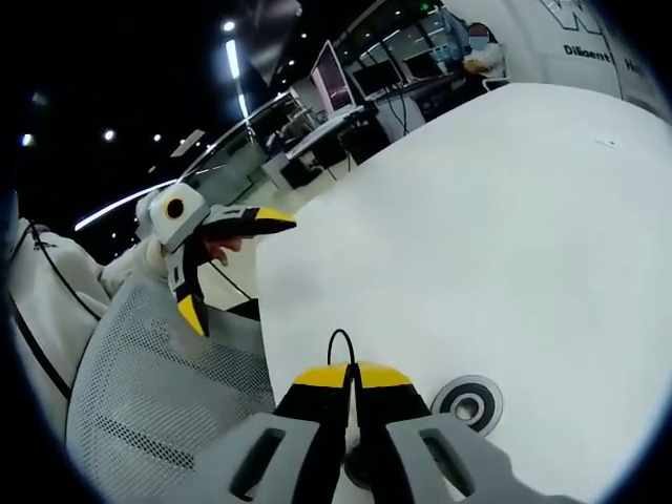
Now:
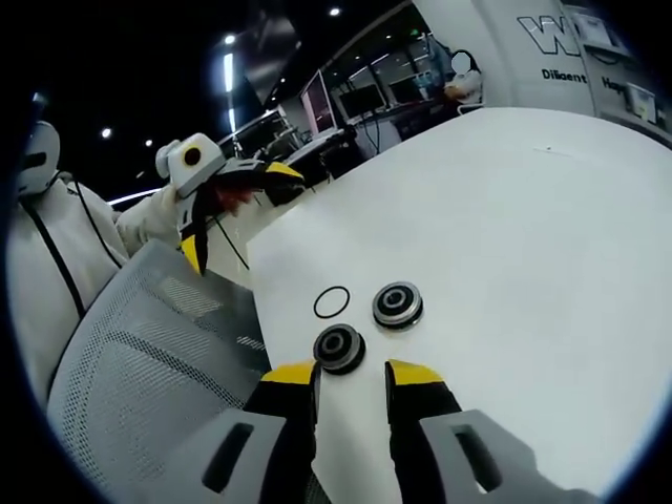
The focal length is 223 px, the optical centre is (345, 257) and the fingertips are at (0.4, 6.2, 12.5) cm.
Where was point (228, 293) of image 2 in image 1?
[226, 332]
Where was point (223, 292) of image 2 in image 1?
[220, 331]
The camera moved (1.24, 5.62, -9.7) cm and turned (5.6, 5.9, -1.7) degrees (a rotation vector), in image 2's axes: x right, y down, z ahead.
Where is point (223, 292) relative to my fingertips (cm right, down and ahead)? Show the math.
Match in image 1: (220, 331)
Lens distortion: too large to triangulate
Depth ≈ 30.8 cm
Right of the camera ≈ -19.1 cm
Down from the camera ≈ 5.4 cm
From the fingertips = (right, down, depth) - fingertips = (-19.1, 5.4, 30.8) - (0.4, 6.2, 12.5) = (-19.5, -0.8, 18.3) cm
Between the fingers? no
